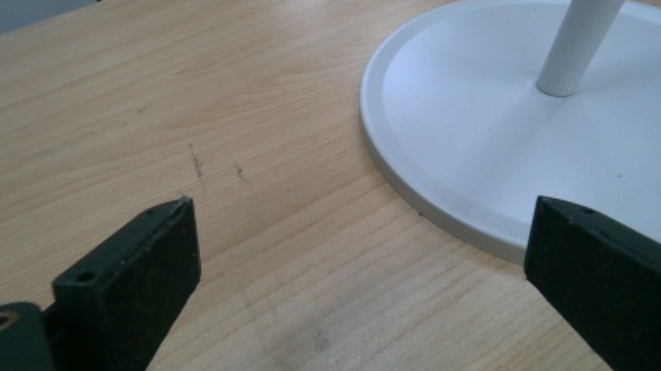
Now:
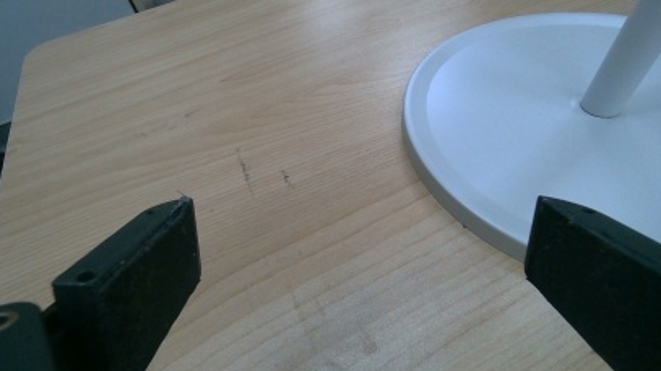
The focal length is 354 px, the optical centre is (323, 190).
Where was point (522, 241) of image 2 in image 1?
[476, 228]
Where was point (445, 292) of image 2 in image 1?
[400, 282]
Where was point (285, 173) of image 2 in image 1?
[238, 167]
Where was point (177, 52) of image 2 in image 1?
[130, 46]
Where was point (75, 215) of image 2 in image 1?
[17, 222]
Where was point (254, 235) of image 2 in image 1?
[205, 233]
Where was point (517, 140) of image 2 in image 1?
[473, 123]
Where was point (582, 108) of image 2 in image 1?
[538, 88]
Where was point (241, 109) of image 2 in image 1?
[195, 103]
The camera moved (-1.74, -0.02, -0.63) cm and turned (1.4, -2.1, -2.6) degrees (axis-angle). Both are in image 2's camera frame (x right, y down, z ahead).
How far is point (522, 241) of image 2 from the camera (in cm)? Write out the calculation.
Same point in image 1: (476, 228)
Lens distortion: small
With the camera's turn undone = (476, 228) rotated by (-1.4, 2.1, 2.6) degrees = (490, 245)
Disparity in x = 490 - 522 = -32 px
Pixels from centre = 490 - 323 = 167 px
Depth = (focal length × move right - pixels from centre × move ahead) / disparity = (354 × (-1.74) - 167 × (-0.63)) / (-32) = (-615.96 - (-105.21)) / (-32) = -510.75 / (-32) = 16.0 cm
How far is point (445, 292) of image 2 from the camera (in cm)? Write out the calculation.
Same point in image 1: (400, 282)
Lens distortion: small
With the camera's turn undone = (400, 282) rotated by (-1.4, 2.1, 2.6) degrees = (410, 296)
Disparity in x = 410 - 445 = -35 px
Pixels from centre = 410 - 323 = 87 px
Depth = (focal length × move right - pixels from centre × move ahead) / disparity = (354 × (-1.74) - 87 × (-0.63)) / (-35) = (-615.96 - (-54.81)) / (-35) = -561.15 / (-35) = 16.0 cm
